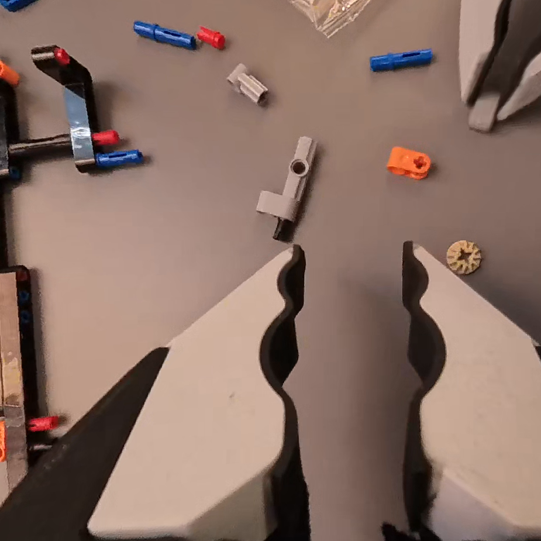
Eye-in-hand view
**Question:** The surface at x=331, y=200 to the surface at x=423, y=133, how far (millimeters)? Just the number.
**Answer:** 45

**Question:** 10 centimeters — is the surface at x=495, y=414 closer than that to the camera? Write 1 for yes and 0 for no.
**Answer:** 1

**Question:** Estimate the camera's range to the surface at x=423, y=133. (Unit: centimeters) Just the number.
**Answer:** 18.0

